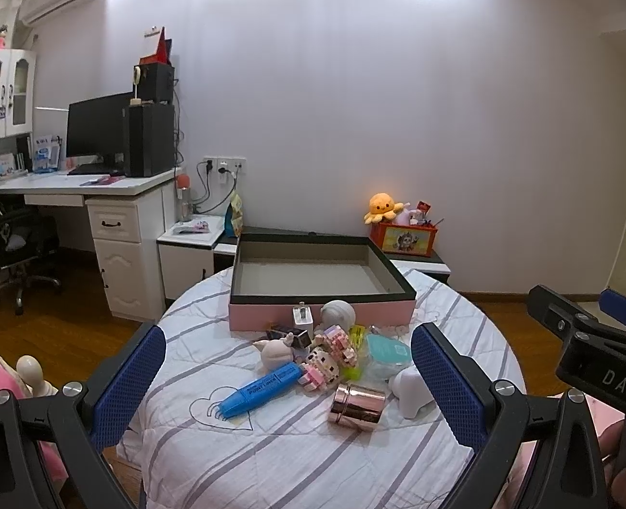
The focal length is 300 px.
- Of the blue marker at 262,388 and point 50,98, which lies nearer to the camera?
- That's the blue marker at 262,388.
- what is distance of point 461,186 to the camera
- Point 461,186 sits about 158.1 centimeters away.
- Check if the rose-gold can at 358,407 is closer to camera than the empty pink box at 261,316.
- yep
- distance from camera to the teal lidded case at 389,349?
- I'd estimate 34.6 centimeters.
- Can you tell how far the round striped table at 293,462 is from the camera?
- 22.8 centimeters.
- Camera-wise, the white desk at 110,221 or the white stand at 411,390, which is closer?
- The nearer one is the white stand.
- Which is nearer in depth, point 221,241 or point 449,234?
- Point 221,241 is nearer.
